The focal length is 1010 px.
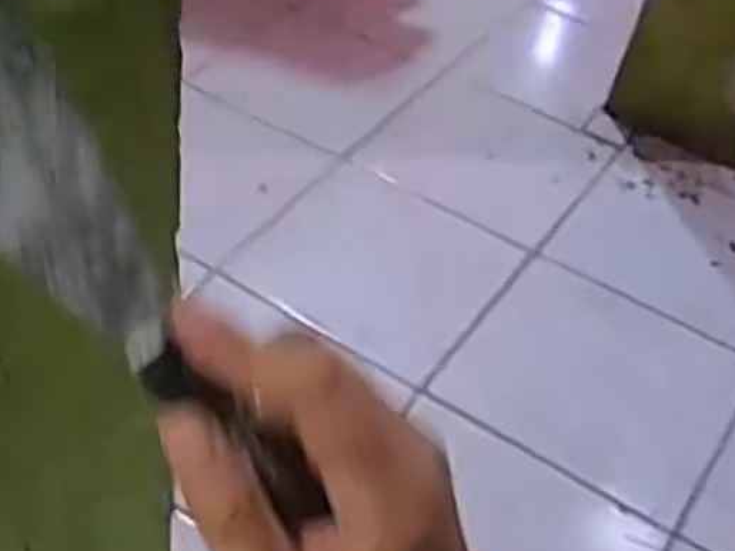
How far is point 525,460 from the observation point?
1167 millimetres

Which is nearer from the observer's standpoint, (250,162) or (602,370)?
(602,370)

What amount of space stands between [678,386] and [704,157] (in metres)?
0.523

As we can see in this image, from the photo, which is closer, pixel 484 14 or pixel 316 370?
pixel 316 370

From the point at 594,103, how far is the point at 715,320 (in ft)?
1.556

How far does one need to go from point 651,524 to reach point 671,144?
71.9 centimetres

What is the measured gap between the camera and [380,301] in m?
1.233

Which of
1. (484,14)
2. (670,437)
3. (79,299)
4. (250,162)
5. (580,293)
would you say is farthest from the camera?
(484,14)

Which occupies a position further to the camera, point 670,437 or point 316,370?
point 670,437

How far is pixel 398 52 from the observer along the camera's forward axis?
1839 mm

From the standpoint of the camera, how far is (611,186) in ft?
5.093

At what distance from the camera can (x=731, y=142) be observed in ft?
5.320

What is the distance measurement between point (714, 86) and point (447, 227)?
0.576 meters

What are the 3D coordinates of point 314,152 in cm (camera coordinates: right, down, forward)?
(-8.3, -19.1, 157.3)

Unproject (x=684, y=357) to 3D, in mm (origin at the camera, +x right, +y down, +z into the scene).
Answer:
(377, 100, 1287)

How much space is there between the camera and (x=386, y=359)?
4.019 ft

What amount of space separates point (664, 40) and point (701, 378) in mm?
585

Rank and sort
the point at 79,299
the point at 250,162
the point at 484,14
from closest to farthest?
1. the point at 79,299
2. the point at 250,162
3. the point at 484,14

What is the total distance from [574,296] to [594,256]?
0.123 metres

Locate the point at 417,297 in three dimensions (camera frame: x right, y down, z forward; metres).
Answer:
(0.058, 0.027, 1.228)

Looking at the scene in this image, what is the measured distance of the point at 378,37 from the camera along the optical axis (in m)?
1.874

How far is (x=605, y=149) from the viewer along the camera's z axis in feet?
5.350

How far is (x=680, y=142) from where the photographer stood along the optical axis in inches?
65.15
